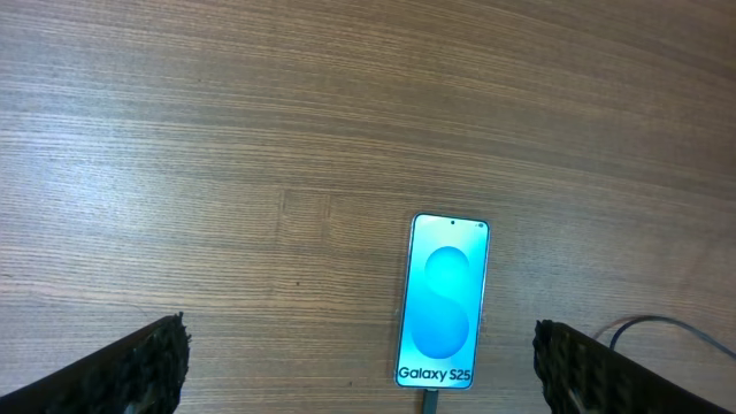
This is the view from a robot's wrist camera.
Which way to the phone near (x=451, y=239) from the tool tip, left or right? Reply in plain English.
I'd say right.
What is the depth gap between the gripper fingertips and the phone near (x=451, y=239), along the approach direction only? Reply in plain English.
20 centimeters from the fingertips.
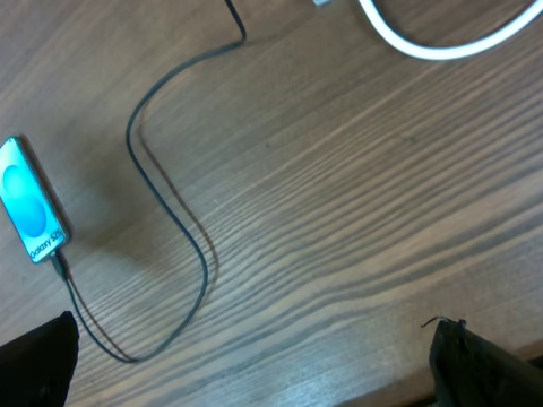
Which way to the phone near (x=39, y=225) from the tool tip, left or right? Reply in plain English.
I'd say left.
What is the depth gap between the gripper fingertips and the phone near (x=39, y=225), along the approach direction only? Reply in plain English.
30 centimeters from the fingertips.
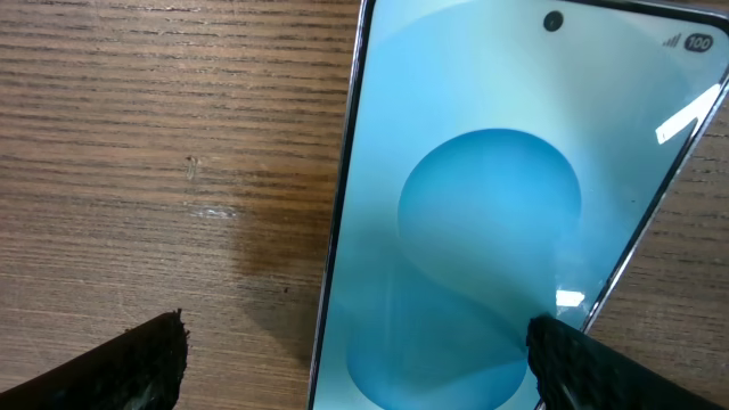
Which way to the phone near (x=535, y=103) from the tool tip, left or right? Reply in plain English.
I'd say right.
